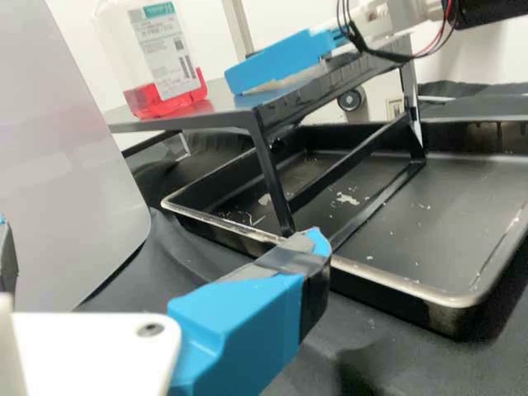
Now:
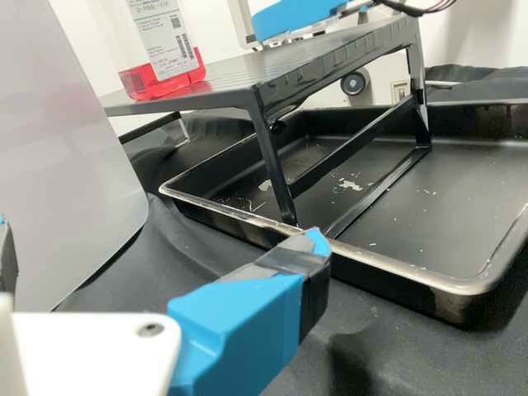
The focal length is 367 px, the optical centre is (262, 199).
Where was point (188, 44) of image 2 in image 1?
[190, 65]
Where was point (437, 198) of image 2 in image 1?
[431, 212]
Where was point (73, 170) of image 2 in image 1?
[78, 186]
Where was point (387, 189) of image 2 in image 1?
[383, 203]
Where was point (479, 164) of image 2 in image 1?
[472, 179]
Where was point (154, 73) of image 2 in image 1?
[158, 93]
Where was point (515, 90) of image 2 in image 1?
[506, 106]
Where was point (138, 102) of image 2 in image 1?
[142, 121]
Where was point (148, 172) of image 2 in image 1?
[149, 186]
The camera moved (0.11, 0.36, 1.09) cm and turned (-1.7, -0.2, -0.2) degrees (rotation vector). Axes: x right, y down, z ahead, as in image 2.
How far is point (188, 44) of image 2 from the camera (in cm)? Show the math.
Match in image 1: (190, 65)
Lens distortion: small
Without the rotation = (190, 65) rotated by (1.7, 0.2, 0.2) degrees = (191, 52)
Parallax in y = 52 - 44 = 8 px, too small to triangulate
Depth ≈ 37.7 cm
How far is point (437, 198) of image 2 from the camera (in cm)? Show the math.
Match in image 1: (431, 212)
Lens distortion: small
Without the rotation = (431, 212) rotated by (1.7, 0.2, 0.2) degrees = (432, 202)
Parallax in x = 432 - 437 = -5 px, too small to triangulate
Depth ≈ 33.7 cm
